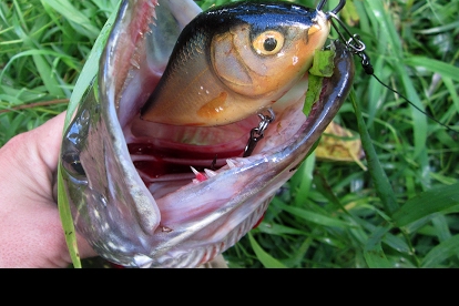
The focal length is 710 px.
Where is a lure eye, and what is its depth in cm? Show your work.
Position in the image: (268, 42)
Opposite edges: (254, 48), (283, 38)
Size in pixels = sqrt((283 - 254)^2 + (48 - 38)^2) = 31 px
Actual size ≈ 1.1 cm
Distance = focal length * actual size / size in pixels = 710 * 1.1 / 31 = 25.2 cm
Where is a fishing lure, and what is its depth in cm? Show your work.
Position in the image: (236, 62)
Opposite edges: (141, 115), (323, 13)
Size in pixels = sqrt((323 - 141)^2 + (115 - 13)^2) = 209 px
Actual size ≈ 7.6 cm
Distance = focal length * actual size / size in pixels = 710 * 7.6 / 209 = 25.8 cm
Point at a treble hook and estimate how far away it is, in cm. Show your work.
Position in the image: (258, 131)
Opposite edges: (243, 156), (272, 109)
Size in pixels = sqrt((272 - 243)^2 + (156 - 109)^2) = 55 px
Actual size ≈ 2.2 cm
Distance = focal length * actual size / size in pixels = 710 * 2.2 / 55 = 28.4 cm
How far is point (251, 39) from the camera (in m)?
0.25
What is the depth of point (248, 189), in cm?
24.7
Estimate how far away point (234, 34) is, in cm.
25.2
